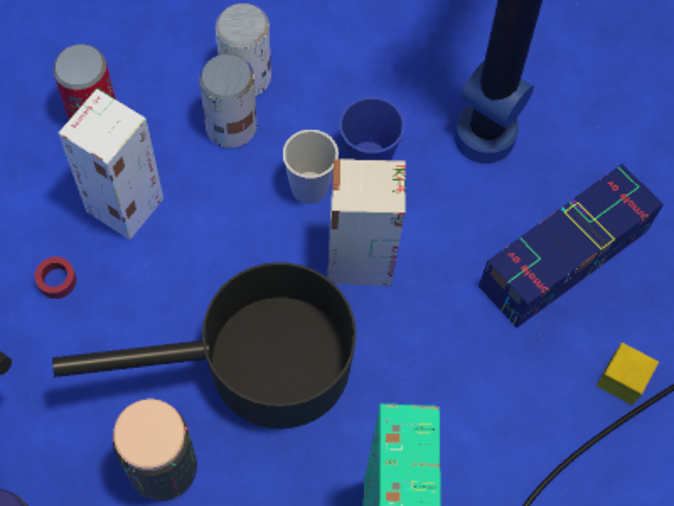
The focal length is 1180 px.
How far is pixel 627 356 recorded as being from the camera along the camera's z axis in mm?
1366

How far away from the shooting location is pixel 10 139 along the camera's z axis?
1.511m

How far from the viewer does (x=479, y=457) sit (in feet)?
4.449

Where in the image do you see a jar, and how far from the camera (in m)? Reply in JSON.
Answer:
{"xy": [155, 449], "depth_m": 1.202}

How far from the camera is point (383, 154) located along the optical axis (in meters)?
1.428

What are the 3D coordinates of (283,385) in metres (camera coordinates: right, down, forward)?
(-0.062, 0.154, 1.379)

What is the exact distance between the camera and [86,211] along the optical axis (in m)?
1.468

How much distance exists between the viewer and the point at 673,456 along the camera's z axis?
1.365 m

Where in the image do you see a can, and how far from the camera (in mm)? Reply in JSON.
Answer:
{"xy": [228, 100], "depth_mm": 1407}

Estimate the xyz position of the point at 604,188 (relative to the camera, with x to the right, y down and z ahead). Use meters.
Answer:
(0.305, -0.075, 1.419)

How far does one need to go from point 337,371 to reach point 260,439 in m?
0.120

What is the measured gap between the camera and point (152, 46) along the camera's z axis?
1576mm

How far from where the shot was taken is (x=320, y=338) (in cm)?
140.5
